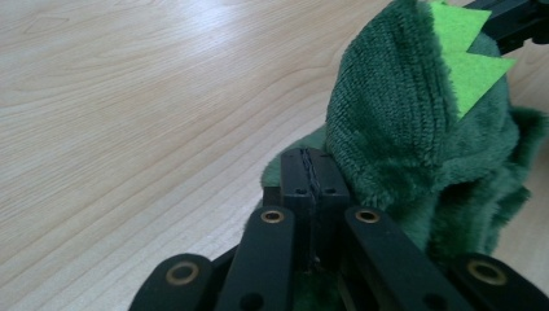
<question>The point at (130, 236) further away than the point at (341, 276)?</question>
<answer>yes</answer>
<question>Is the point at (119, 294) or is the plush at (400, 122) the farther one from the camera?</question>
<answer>the point at (119, 294)</answer>
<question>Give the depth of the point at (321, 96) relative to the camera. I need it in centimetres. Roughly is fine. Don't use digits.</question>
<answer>twenty-two centimetres</answer>
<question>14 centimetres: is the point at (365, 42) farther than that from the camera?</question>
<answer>no</answer>
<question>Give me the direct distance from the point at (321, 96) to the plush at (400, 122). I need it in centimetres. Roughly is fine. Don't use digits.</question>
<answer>thirteen centimetres</answer>
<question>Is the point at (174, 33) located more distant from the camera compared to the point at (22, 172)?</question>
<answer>yes</answer>
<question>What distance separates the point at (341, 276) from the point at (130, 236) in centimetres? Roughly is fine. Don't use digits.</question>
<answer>twelve centimetres</answer>
